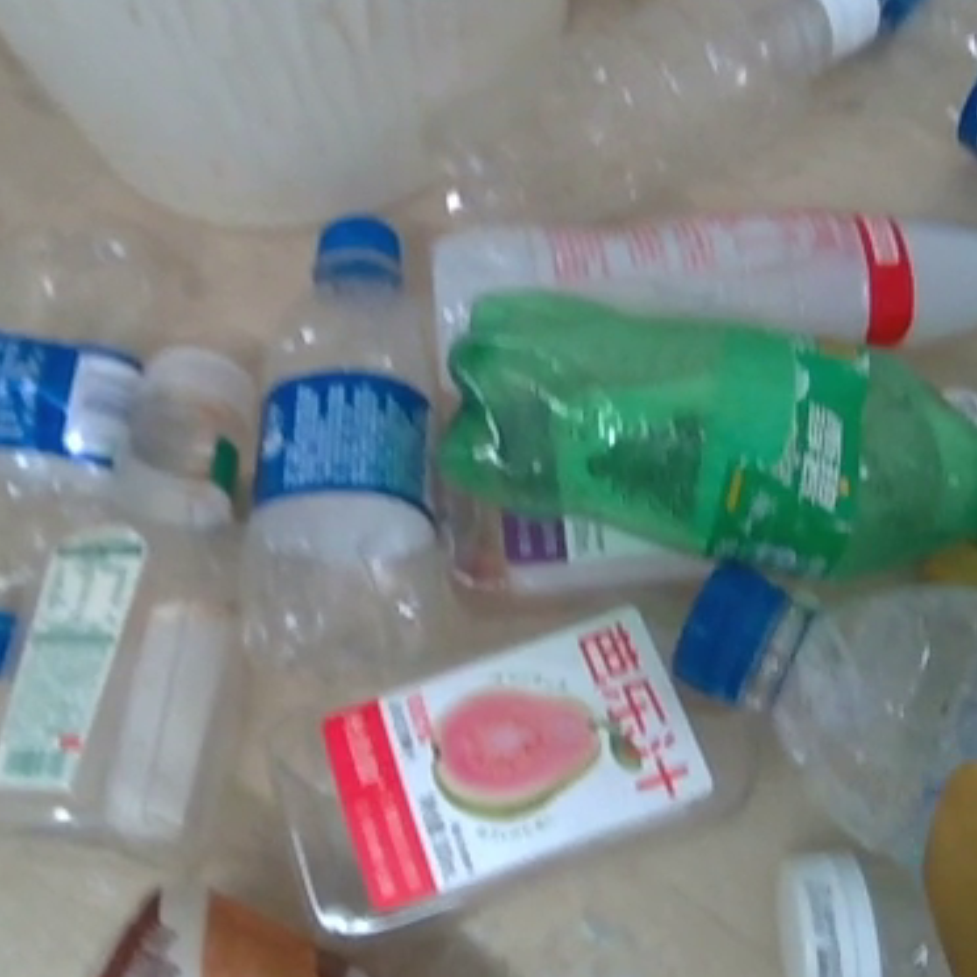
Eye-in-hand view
### Next: overall length of the green-and-white label @ (98, 568). Round it.
Approx. 3 inches

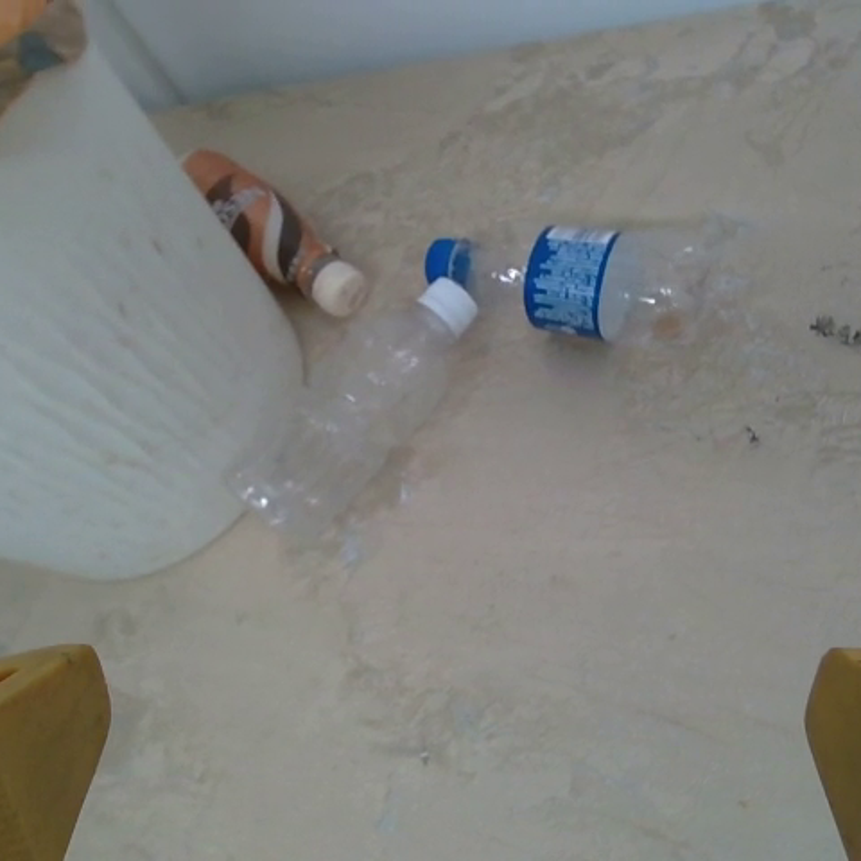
### Next: overall length of the bottle @ (381, 384). Round it.
Approx. 7 inches

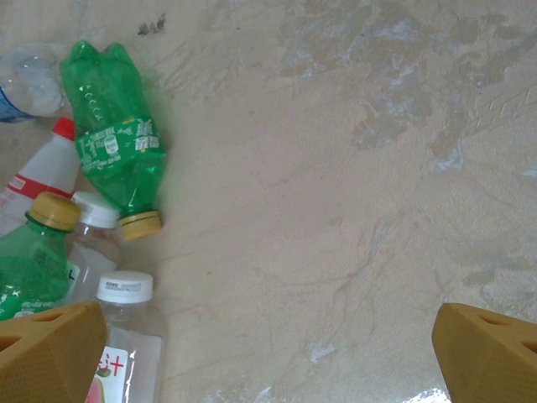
### Next: overall length of the green bottle @ (120, 149). Round it.
Approx. 6 inches

